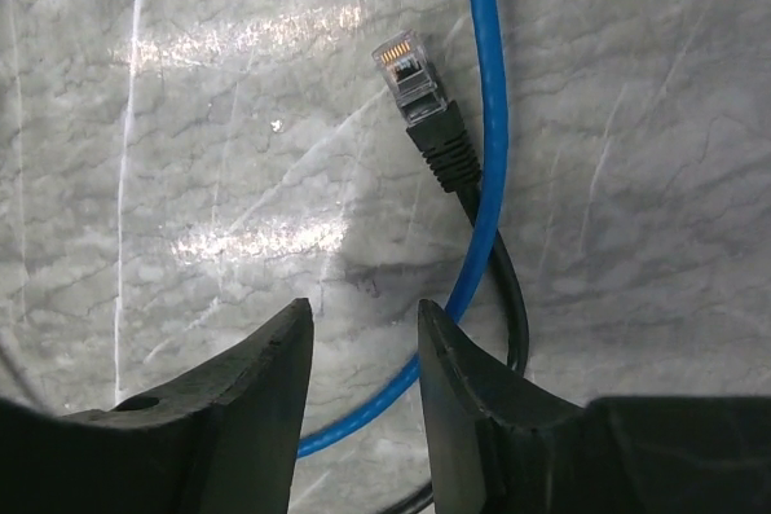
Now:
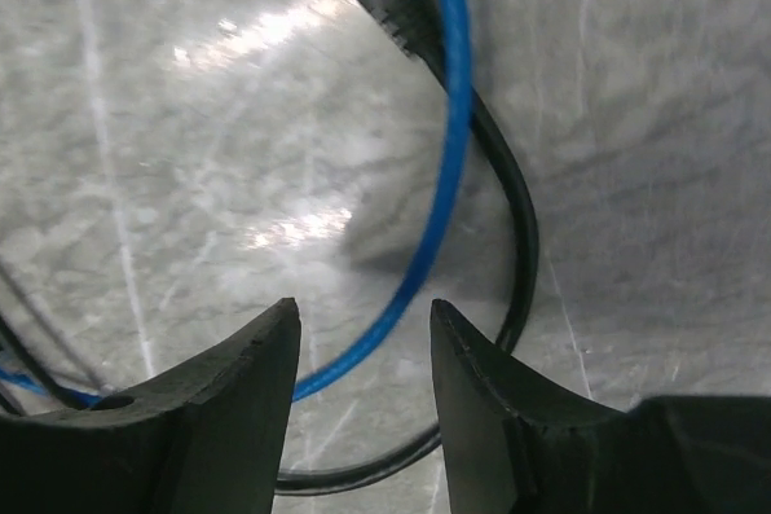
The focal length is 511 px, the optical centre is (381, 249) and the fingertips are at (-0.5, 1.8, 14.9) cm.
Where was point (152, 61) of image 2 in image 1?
[190, 136]
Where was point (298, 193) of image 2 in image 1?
[311, 279]
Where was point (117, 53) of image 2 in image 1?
[154, 122]
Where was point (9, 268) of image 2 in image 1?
out of view
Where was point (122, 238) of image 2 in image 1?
[118, 290]
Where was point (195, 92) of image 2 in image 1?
[228, 172]
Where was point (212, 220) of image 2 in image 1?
[219, 289]
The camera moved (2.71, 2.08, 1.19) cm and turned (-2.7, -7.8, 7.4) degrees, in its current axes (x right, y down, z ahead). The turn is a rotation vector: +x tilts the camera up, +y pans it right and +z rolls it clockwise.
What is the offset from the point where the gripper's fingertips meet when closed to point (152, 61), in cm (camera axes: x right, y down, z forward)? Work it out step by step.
Same point in image 1: (190, 136)
Lens distortion: small
Corrected for the turn = (190, 136) rotated by (2.7, 7.8, -7.4) degrees = (250, 136)
Disparity in x = 250 − 152 = 98 px
Pixels from centre = 250 − 381 = -131 px
Depth = (focal length × move right − pixels from centre × move ahead) / disparity = (511 × 2.71 − (-131) × 1.19) / 98 = (1384.81 − (-155.89)) / 98 = 1540.7 / 98 = 15.7 cm
Right of the camera = (x − centre x) × depth / focal length = (152 − 381) × 15.7 / 511 = -7.0 cm
Down from the camera = (y − centre y) × depth / focal length = (61 − 249) × 15.7 / 511 = -5.8 cm
From the fingertips = (right, down, depth) − fingertips = (-7.0, -5.8, 15.7) − (-0.5, 1.8, 14.9) = (-6.5, -7.6, 0.8) cm
Would the fingertips close on that exact spot? no
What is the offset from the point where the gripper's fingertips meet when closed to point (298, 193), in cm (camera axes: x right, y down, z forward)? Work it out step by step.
Same point in image 1: (311, 279)
Lens distortion: small
Corrected for the turn = (311, 279) rotated by (2.7, 7.8, -7.4) degrees = (384, 259)
Disparity in x = 384 − 298 = 86 px
Pixels from centre = 384 − 381 = 3 px
Depth = (focal length × move right − pixels from centre × move ahead) / disparity = (511 × 2.71 − 3 × 1.19) / 86 = (1384.81 − 3.57) / 86 = 1381.24 / 86 = 16.1 cm
Right of the camera = (x − centre x) × depth / focal length = (298 − 381) × 16.1 / 511 = -2.6 cm
Down from the camera = (y − centre y) × depth / focal length = (193 − 249) × 16.1 / 511 = -1.8 cm
From the fingertips = (right, down, depth) − fingertips = (-2.6, -1.8, 16.1) − (-0.5, 1.8, 14.9) = (-2.1, -3.6, 1.2) cm
Would the fingertips close on that exact spot? no
